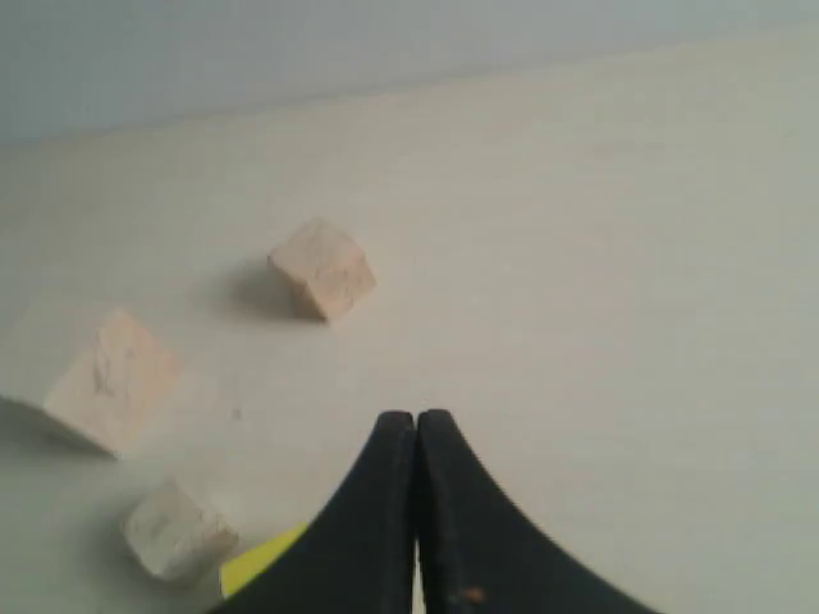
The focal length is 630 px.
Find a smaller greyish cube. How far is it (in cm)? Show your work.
Position in the image: (177, 527)
Edges: (140, 501), (207, 568)
Size in pixels = sqrt((207 - 140)^2 + (568 - 501)^2) = 95 px
True size: about 5.2 cm
Depth = focal length * true size / size in pixels = 630 * 5.2 / 95 = 34.5 cm
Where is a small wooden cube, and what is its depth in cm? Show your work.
Position in the image: (323, 266)
Edges: (293, 234), (351, 309)
Size in pixels = sqrt((351 - 293)^2 + (309 - 234)^2) = 95 px
True size: about 6.8 cm
Depth = focal length * true size / size in pixels = 630 * 6.8 / 95 = 45.1 cm
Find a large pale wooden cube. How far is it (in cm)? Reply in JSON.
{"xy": [111, 379], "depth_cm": 40.9}
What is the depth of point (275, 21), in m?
0.60
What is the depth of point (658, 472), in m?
0.33
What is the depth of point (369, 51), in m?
0.61
